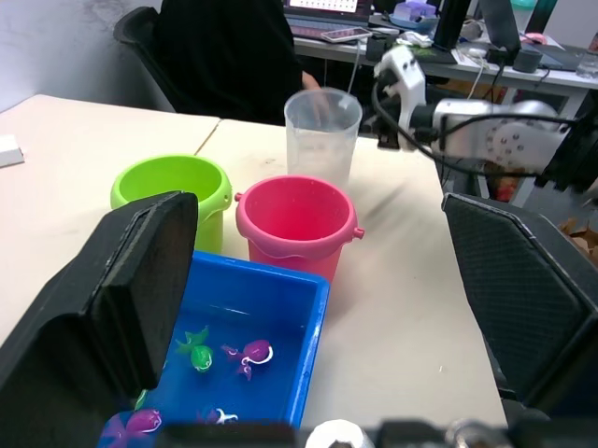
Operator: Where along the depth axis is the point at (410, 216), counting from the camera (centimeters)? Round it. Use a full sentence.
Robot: Along the camera's viewing axis, the point at (410, 216) is 44 cm out.
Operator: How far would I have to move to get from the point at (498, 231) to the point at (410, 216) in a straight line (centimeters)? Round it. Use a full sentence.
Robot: In the real scene, the point at (498, 231) and the point at (410, 216) are separated by 38 cm, point to point.
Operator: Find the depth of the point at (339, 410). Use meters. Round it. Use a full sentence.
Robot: Measured from the camera, the point at (339, 410) is 0.27 m away.
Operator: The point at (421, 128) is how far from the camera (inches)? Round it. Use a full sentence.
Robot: Relative to the camera, the point at (421, 128) sits at a depth of 15 in.
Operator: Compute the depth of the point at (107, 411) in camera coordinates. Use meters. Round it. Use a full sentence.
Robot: The z-distance from the camera to the point at (107, 411) is 0.07 m.
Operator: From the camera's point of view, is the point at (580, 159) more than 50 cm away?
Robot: no
